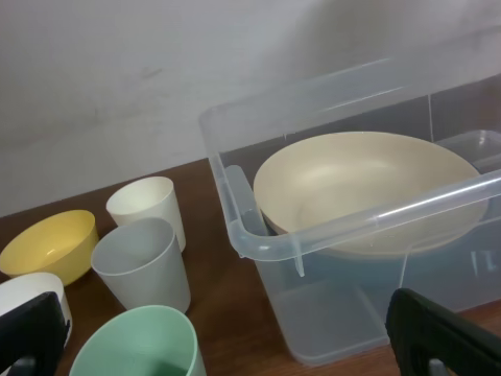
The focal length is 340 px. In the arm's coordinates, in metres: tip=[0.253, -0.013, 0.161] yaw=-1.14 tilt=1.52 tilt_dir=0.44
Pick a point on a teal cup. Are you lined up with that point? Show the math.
Teal cup: pixel (143, 345)
Where the gripper would land, going straight down: below the image
Error right in the image ≈ -0.089 m
Error up in the image ≈ 0.085 m
Image right, in the arm's axes = (cos(yaw), sin(yaw)) = (cos(-1.14), sin(-1.14)) = (0.418, -0.909)
Image up, in the arm's axes = (-sin(yaw), cos(yaw)) = (0.909, 0.418)
Move = error right × image right + error up × image up = -0.089 × (0.418, -0.909) + 0.085 × (0.909, 0.418) = (0.040, 0.116) m
Target = tip + move = (0.253, -0.013) + (0.040, 0.116) = (0.293, 0.103) m
Distance to move = √(0.040² + 0.116²) = 0.123 m
Lined up (within 0.02 m)? 0.123 ≥ 0.02, so no
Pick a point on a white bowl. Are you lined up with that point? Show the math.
White bowl: pixel (21, 288)
Where the gripper would land, going straight down: below the image
Error right in the image ≈ -0.259 m
Error up in the image ≈ 0.194 m
Image right, in the arm's axes = (cos(yaw), sin(yaw)) = (cos(-1.14), sin(-1.14)) = (0.418, -0.909)
Image up, in the arm's axes = (-sin(yaw), cos(yaw)) = (0.909, 0.418)
Move = error right × image right + error up × image up = -0.259 × (0.418, -0.909) + 0.194 × (0.909, 0.418) = (0.068, 0.317) m
Target = tip + move = (0.253, -0.013) + (0.068, 0.317) = (0.321, 0.304) m
Distance to move = √(0.068² + 0.317²) = 0.324 m
Lined up (within 0.02 m)? 0.324 ≥ 0.02, so no
